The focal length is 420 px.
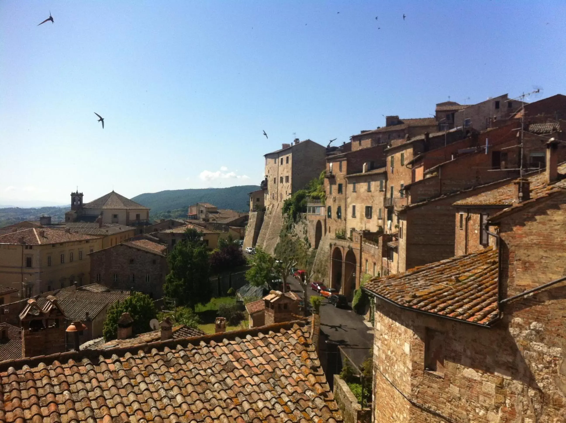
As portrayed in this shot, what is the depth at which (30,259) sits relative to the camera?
48.5 m

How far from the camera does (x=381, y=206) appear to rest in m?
37.8

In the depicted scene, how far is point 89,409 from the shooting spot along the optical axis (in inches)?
265

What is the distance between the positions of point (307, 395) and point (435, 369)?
2719 millimetres

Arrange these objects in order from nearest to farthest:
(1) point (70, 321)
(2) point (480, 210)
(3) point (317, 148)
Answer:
1. (2) point (480, 210)
2. (1) point (70, 321)
3. (3) point (317, 148)

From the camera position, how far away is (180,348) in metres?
8.70

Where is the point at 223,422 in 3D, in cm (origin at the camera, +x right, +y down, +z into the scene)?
(-99, 348, 685)

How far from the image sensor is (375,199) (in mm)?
38750

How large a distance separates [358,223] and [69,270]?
124 ft

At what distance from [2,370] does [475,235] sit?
1646cm

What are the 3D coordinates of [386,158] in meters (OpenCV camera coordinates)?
(9.71, -4.97, 38.97)

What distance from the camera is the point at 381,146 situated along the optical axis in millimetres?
45594

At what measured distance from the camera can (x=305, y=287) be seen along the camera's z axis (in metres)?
29.7

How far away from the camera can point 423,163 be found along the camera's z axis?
2834 cm

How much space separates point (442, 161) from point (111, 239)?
177ft

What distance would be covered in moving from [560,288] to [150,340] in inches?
532

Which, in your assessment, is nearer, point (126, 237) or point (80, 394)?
point (80, 394)

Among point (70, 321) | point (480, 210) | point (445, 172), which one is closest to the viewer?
point (480, 210)

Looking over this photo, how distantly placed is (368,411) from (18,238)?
163 feet

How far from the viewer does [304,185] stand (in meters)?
66.0

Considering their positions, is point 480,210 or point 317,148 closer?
point 480,210

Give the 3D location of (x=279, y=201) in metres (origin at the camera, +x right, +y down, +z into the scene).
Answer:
(-0.56, -1.60, 69.31)

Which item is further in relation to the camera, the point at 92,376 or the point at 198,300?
the point at 198,300
